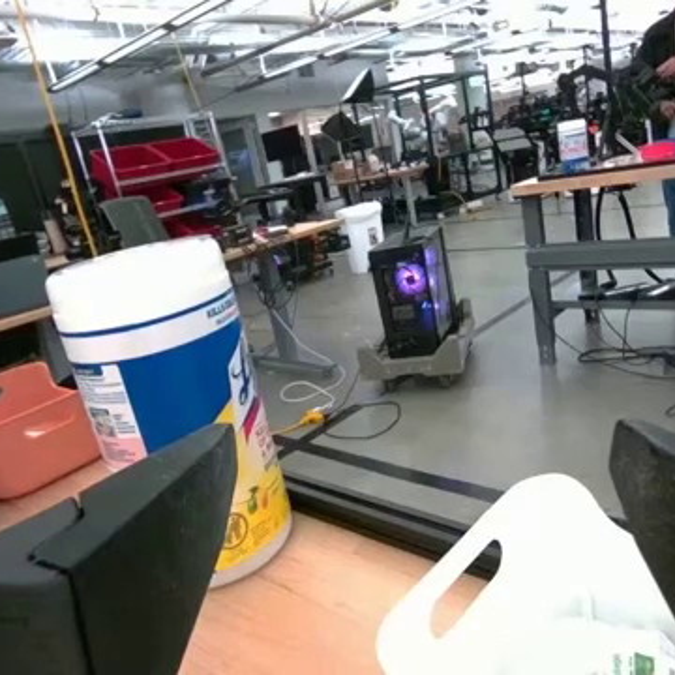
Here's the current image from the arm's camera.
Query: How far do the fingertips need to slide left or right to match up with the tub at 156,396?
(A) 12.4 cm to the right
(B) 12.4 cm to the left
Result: (B) 12.4 cm to the left
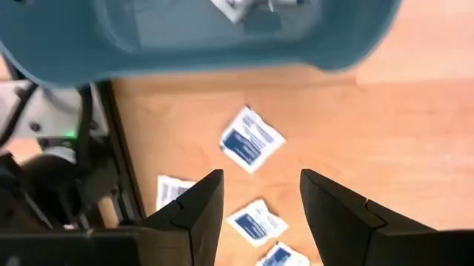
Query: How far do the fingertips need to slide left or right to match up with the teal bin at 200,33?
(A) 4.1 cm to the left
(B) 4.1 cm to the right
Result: (A) 4.1 cm to the left
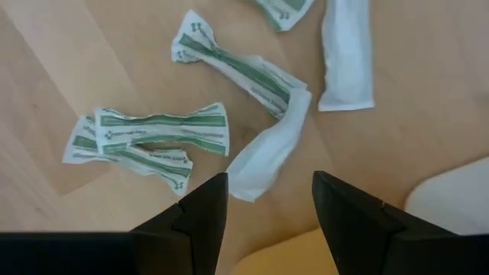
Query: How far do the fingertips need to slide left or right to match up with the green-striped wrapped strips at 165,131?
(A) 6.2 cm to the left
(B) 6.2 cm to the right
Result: (A) 6.2 cm to the left
